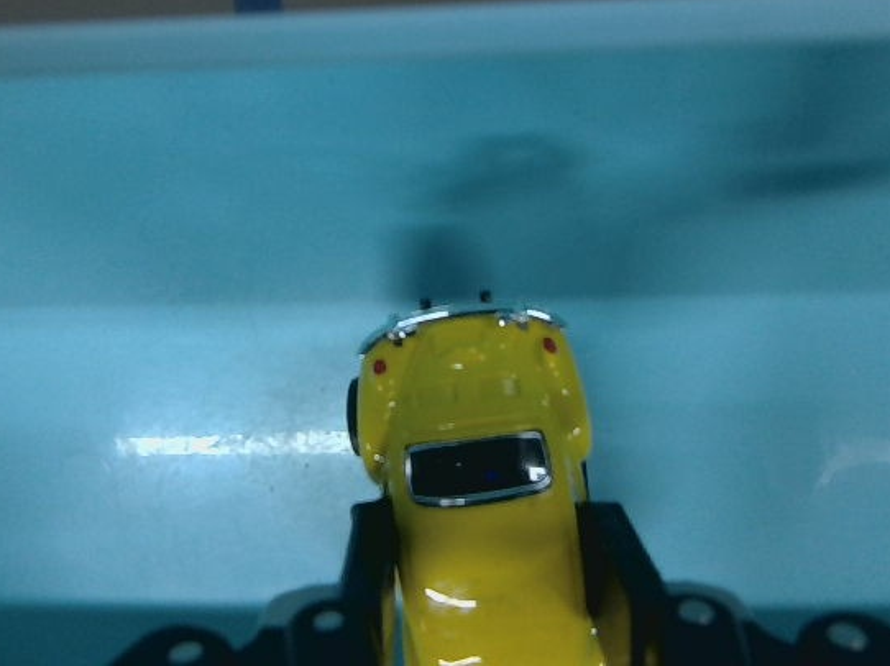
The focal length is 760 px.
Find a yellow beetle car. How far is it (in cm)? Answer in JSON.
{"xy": [470, 428], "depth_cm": 14.4}
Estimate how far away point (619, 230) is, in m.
0.17
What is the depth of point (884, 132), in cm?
16.2
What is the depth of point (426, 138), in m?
0.17
